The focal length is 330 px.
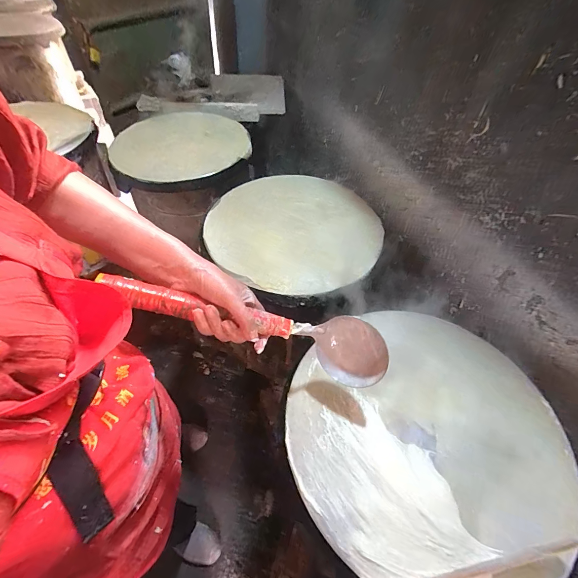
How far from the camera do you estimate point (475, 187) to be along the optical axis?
2.252 feet

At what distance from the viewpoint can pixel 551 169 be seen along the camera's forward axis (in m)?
0.565

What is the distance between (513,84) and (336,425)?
62.0 cm

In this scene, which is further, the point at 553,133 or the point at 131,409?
the point at 553,133

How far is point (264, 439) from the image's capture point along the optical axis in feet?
4.151

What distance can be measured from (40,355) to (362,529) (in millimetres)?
392

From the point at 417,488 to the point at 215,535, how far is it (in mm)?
944

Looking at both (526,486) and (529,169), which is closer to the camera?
(526,486)

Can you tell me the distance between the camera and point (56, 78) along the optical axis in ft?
6.087

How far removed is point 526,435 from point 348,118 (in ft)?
3.102

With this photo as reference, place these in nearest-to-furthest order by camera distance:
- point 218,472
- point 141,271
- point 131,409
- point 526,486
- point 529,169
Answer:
point 131,409 → point 141,271 → point 526,486 → point 529,169 → point 218,472

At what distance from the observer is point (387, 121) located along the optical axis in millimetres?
914

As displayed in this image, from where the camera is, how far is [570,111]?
0.514m

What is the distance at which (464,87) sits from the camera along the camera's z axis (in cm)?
63.8

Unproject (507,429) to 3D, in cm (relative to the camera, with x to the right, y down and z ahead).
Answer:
(31.4, 20.3, 48.3)

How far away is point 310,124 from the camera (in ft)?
3.996

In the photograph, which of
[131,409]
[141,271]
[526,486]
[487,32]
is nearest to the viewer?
[131,409]

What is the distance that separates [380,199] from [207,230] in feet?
1.663

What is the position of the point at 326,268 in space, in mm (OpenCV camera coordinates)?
(73, -40, 642)

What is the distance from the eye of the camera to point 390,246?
944 millimetres

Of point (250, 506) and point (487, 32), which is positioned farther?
point (250, 506)

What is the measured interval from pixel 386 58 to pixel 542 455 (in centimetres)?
85.9

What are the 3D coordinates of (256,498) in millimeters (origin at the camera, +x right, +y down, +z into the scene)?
(-118, 737, 1143)
